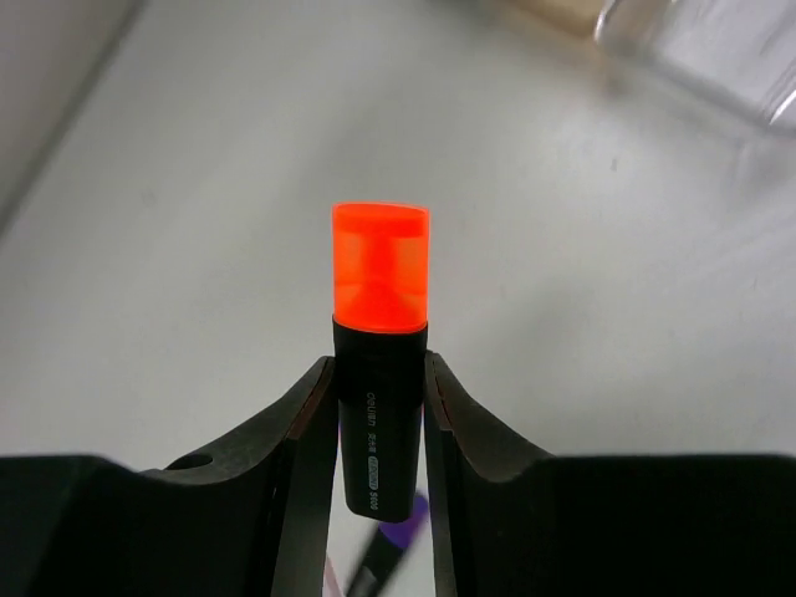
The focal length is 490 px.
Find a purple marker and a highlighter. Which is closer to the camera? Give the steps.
Purple marker: at (391, 541), depth ≈ 31.4 cm
Highlighter: at (379, 239), depth ≈ 12.4 cm
Depths: 12.4 < 31.4
Answer: highlighter
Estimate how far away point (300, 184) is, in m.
0.331
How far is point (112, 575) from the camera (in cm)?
3.6
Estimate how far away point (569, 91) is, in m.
0.249
